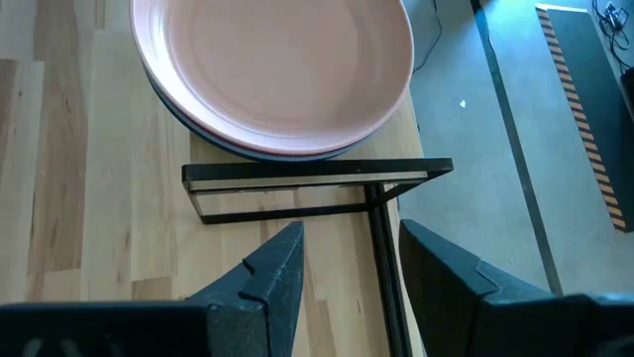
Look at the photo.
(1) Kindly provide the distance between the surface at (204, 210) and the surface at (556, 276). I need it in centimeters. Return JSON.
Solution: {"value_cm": 187.5}
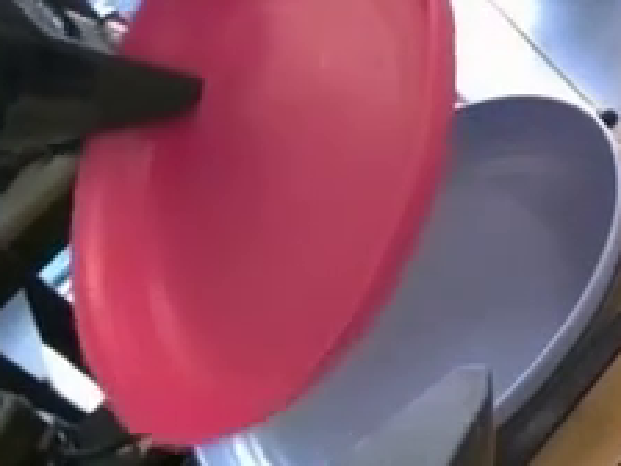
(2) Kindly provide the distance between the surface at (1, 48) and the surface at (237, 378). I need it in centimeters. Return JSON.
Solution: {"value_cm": 15.6}
